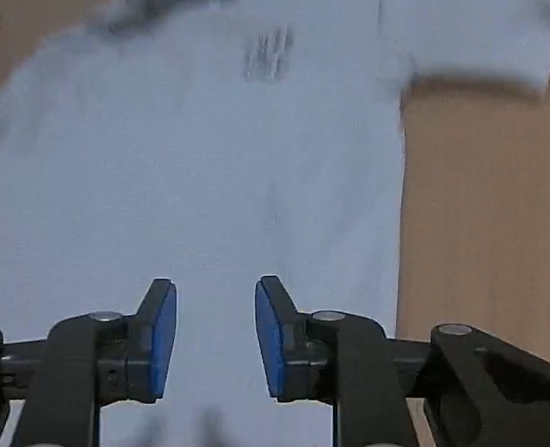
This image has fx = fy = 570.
* **the light blue T-shirt located at column 190, row 153 depth from viewpoint (cm):** 50
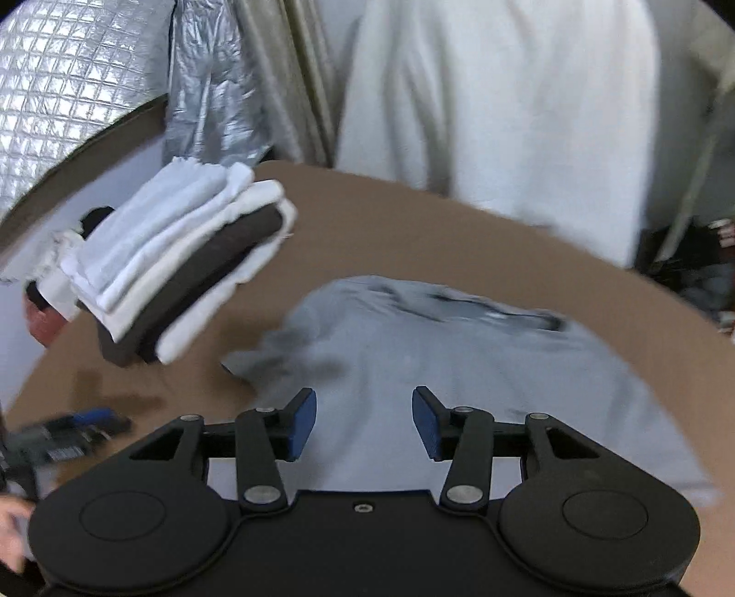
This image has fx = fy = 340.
* **the point at column 369, row 280 depth from viewpoint (cm):** 52
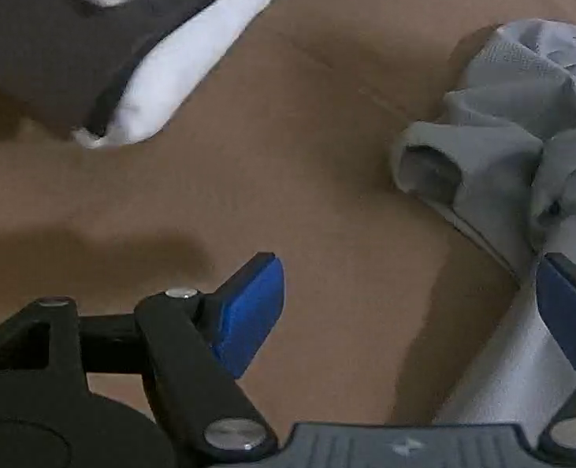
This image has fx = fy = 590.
* **the point at column 519, row 194 depth from viewpoint (cm):** 35
